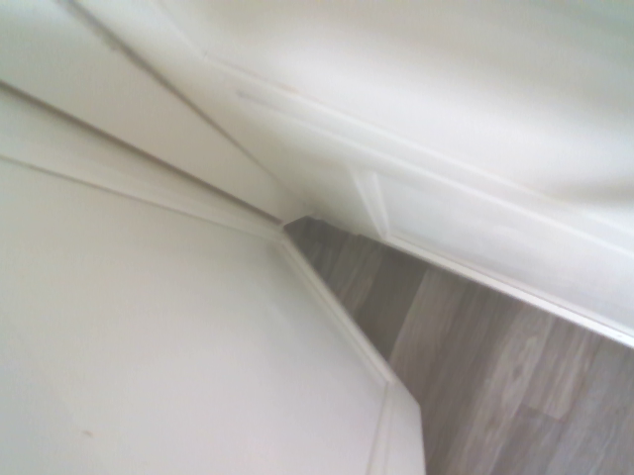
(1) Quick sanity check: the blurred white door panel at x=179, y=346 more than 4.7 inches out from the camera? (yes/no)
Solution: Yes
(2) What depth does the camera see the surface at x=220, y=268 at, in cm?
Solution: 45.3
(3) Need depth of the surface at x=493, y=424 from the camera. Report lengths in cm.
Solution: 85.9
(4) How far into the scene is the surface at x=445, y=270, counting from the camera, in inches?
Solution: 34.6
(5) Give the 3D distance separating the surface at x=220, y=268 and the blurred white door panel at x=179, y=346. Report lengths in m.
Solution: 0.163
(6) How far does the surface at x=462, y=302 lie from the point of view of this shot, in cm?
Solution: 87.8
